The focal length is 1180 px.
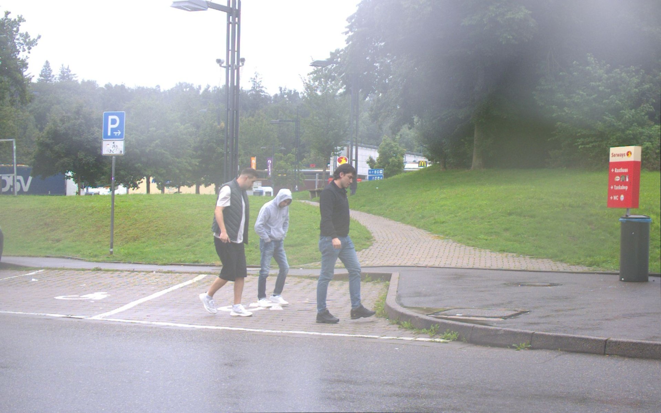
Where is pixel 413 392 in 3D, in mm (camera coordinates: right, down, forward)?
(645, 1431, 8919)

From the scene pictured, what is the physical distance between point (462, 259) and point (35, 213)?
14130mm

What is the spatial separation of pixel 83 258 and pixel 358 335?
13648mm

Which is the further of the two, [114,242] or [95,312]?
[114,242]

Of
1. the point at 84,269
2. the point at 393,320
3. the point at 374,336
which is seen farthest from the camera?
the point at 84,269

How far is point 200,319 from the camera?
1455 centimetres

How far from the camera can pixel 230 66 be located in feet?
76.5

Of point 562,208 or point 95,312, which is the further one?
point 562,208

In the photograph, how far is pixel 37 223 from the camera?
30.6 meters

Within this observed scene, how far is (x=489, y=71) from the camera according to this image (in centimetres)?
4630

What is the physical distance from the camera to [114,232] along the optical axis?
2881cm

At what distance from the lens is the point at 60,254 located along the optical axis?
25.6 meters

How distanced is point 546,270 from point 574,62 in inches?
1044

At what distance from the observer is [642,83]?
39723 millimetres

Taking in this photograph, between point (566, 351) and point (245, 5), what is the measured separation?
13.8 meters

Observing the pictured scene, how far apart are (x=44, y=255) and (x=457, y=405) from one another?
18687mm

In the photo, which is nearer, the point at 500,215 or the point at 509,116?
the point at 500,215

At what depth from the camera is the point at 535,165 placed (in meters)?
49.3

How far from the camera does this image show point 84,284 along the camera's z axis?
19.7 meters

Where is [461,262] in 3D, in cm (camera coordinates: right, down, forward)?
(239, 107, 2119)

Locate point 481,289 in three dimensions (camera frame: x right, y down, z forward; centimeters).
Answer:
(212, 120, 1632)

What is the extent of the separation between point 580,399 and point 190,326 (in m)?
6.08

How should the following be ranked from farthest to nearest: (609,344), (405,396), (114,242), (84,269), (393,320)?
(114,242)
(84,269)
(393,320)
(609,344)
(405,396)
